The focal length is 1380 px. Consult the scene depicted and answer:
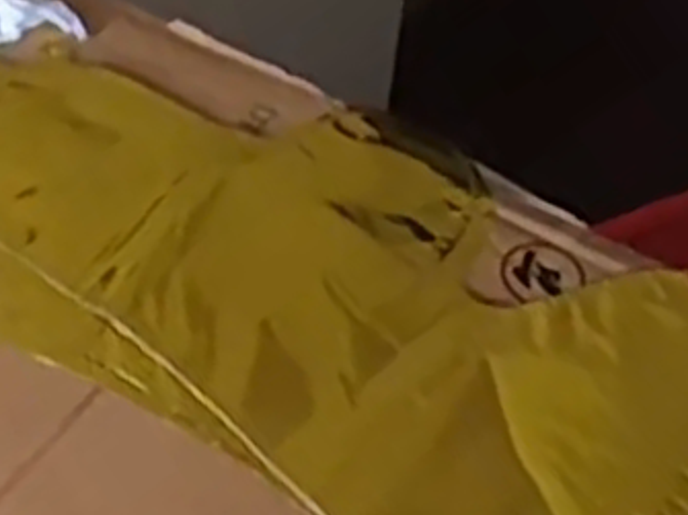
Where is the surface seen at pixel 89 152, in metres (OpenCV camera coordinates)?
(-0.122, -0.050, 0.661)

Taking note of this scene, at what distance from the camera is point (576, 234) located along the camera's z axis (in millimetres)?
654

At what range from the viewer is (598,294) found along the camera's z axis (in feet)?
2.042

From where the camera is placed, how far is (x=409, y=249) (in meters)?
0.626

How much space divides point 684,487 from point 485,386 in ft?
0.295

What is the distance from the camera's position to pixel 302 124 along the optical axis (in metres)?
0.677

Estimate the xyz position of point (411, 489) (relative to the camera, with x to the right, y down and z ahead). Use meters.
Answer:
(0.027, 0.091, 0.546)

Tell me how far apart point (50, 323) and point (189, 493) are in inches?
4.01

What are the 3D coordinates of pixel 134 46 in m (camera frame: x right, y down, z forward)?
(-0.107, -0.108, 0.705)

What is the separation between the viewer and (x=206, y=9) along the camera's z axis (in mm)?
1572

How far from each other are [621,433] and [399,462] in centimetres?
9.5

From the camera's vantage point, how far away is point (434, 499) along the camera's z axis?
0.544 m

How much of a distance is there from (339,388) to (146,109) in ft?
0.637

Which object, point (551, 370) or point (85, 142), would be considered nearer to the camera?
point (551, 370)

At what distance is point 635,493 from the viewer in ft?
1.832

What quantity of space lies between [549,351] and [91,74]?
10.57 inches

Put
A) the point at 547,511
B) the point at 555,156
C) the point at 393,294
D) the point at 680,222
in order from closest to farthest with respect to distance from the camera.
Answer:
the point at 547,511 → the point at 393,294 → the point at 680,222 → the point at 555,156

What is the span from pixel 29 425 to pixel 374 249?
170 mm

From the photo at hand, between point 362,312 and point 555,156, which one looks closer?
point 362,312

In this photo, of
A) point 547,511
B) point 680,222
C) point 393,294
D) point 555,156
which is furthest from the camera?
point 555,156

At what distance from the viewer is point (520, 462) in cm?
56.1

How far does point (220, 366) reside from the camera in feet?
1.868

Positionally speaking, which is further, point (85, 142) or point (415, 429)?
point (85, 142)
